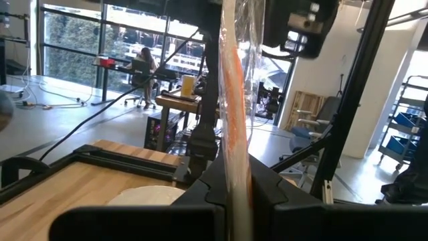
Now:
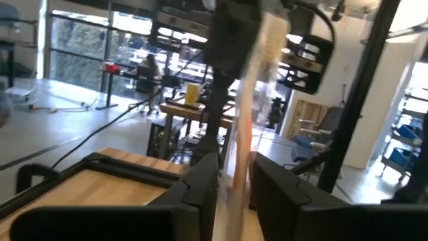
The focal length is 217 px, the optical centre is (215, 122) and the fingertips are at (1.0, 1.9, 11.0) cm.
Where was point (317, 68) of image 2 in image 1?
[317, 28]
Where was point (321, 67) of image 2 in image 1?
[321, 27]
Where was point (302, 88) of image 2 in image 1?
[301, 53]
